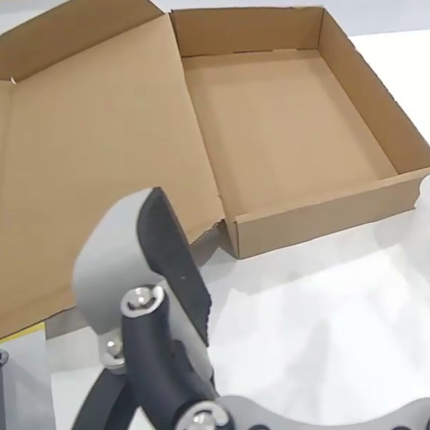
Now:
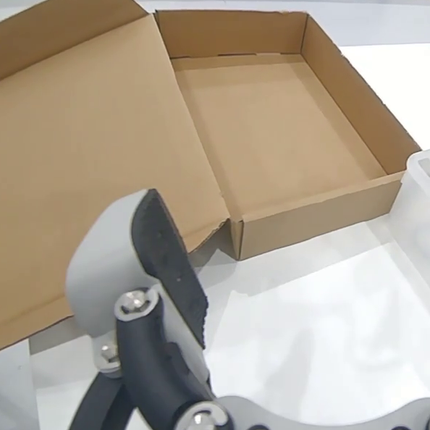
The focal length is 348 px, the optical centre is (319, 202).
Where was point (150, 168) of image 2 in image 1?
[160, 166]
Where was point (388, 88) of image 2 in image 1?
[401, 79]
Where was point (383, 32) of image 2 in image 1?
[404, 17]
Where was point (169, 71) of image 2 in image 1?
[179, 71]
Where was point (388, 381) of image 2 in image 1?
[393, 382]
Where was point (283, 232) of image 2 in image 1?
[288, 232]
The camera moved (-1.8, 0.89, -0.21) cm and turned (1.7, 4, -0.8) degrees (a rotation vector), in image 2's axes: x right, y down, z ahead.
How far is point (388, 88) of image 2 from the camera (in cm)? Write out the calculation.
In image 1: (401, 79)
Lens distortion: small
Without the rotation = (401, 79) rotated by (-1.7, -4, 0.8) degrees = (377, 93)
Disparity in x = 377 - 388 = -11 px
Pixels from centre = 377 - 319 = 58 px
Depth = (focal length * move right - pixels from centre * move ahead) / disparity = (348 * (-1.8) - 58 * (-0.21)) / (-11) = (-626.4 - (-12.18)) / (-11) = -614.22 / (-11) = 55.8 cm
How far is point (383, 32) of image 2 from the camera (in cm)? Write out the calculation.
In image 1: (404, 17)
Lens distortion: small
Without the rotation = (404, 17) rotated by (-1.7, -4, 0.8) degrees = (380, 34)
Disparity in x = 380 - 383 = -3 px, too small to triangulate
Estimated depth ≈ 203.9 cm
